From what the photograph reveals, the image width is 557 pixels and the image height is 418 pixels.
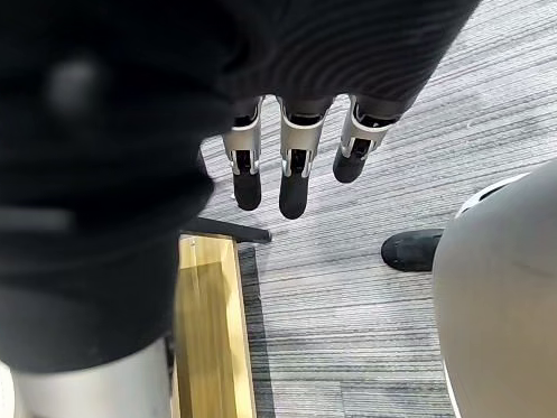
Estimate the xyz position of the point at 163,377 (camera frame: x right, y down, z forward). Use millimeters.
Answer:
(-23, 33, 64)

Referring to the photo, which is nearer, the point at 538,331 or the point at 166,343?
the point at 166,343

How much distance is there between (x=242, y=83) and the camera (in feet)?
0.215

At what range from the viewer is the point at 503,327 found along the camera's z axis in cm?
12.7

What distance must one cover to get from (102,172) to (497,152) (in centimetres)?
59.0

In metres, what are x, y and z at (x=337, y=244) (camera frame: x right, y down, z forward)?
(0.107, 0.066, 0.613)

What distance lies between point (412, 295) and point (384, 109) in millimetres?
507

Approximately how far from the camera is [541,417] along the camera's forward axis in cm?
11.0

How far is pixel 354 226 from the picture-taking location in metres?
0.603

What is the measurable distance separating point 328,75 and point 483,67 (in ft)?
1.918

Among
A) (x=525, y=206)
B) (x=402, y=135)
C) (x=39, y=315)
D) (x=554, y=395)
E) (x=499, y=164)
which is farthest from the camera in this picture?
(x=402, y=135)

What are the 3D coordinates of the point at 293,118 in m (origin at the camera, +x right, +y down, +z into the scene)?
(0.005, -0.034, 0.128)

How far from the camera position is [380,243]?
578 mm

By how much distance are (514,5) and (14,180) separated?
69.2cm

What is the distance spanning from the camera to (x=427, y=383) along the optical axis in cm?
52.0

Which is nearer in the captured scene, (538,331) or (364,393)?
(538,331)

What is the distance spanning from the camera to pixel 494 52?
53.4 centimetres

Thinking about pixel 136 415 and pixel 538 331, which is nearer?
pixel 136 415

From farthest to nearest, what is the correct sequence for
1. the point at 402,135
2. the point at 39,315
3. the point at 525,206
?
the point at 402,135 > the point at 525,206 > the point at 39,315

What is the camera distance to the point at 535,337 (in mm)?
115

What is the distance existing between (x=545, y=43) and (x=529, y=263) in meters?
0.545

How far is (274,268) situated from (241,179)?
53.2cm

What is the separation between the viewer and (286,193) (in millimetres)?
179
